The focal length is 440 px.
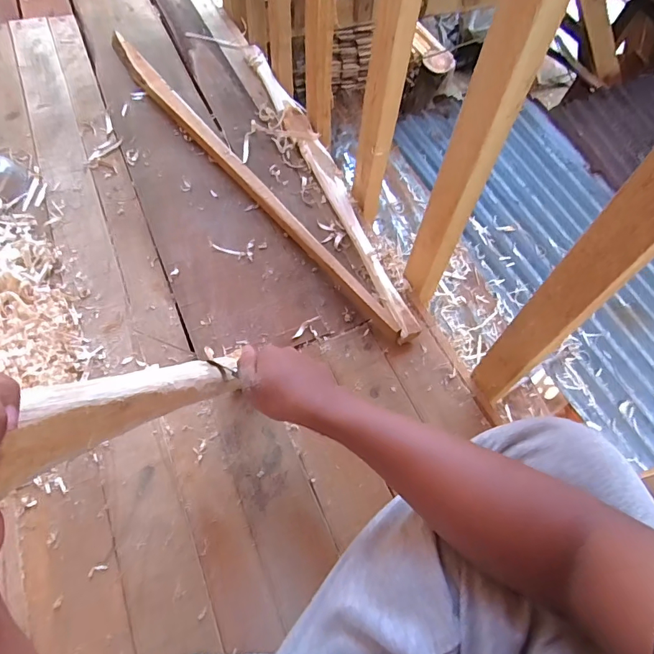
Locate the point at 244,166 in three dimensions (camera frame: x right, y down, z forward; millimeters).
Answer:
(-148, -288, 794)

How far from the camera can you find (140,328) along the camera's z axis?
0.651 meters

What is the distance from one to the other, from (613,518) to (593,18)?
214.2 centimetres

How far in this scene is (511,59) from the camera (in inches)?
16.36

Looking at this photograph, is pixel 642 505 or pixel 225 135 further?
pixel 225 135

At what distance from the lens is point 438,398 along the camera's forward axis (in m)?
0.620

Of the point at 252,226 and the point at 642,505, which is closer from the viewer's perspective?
the point at 642,505

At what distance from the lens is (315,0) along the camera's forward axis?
2.282 feet

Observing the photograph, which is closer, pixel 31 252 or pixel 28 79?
pixel 31 252

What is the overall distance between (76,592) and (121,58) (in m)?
1.045

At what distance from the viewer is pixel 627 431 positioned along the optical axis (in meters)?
1.235

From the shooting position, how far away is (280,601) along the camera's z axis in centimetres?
49.7

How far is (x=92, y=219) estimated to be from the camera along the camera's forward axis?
75.9 cm

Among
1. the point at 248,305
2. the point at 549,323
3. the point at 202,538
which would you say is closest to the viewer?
the point at 549,323

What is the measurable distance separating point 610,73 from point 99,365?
231.5 centimetres

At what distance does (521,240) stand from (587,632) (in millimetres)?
1342

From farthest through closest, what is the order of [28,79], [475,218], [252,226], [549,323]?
1. [475,218]
2. [28,79]
3. [252,226]
4. [549,323]

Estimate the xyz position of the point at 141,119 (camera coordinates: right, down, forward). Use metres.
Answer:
(-0.375, -0.419, 0.891)

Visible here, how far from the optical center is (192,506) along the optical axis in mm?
539

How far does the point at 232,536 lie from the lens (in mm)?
526

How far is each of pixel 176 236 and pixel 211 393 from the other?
0.383 m

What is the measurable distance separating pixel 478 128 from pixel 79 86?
88.5cm

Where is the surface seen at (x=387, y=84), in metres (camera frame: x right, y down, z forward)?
(0.085, -0.338, 0.617)
